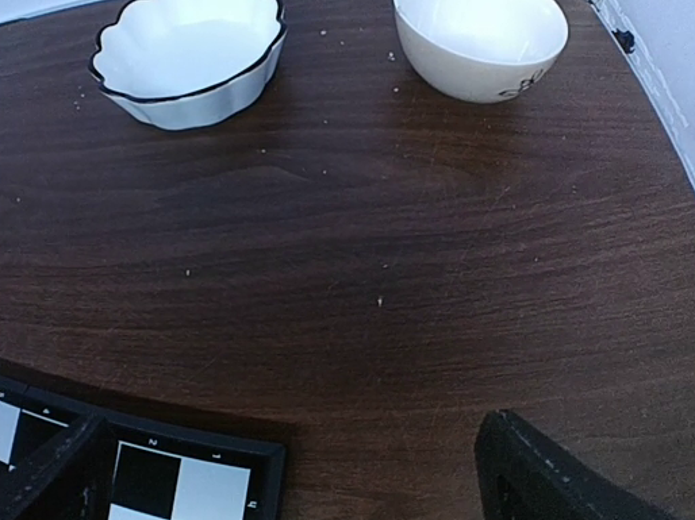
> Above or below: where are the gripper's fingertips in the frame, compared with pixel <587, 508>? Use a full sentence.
In the frame, the gripper's fingertips are above pixel <587, 508>.
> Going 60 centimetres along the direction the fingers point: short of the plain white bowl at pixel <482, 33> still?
No.
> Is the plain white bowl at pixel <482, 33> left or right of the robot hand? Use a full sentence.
In the photo, the plain white bowl at pixel <482, 33> is found to the right of the gripper.
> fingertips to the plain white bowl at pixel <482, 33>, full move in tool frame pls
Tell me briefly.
Move 14.0 centimetres right, 8.0 centimetres up and 26.8 centimetres forward.
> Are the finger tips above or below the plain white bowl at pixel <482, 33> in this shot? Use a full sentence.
In the shot, the finger tips are below the plain white bowl at pixel <482, 33>.
